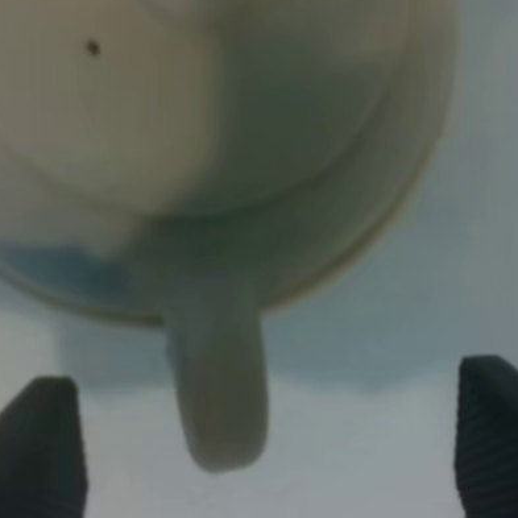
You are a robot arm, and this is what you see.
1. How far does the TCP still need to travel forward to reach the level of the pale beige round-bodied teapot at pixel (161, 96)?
5.3 cm
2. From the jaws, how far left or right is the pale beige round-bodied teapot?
left by 1.4 cm
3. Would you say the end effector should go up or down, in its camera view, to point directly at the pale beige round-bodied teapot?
up
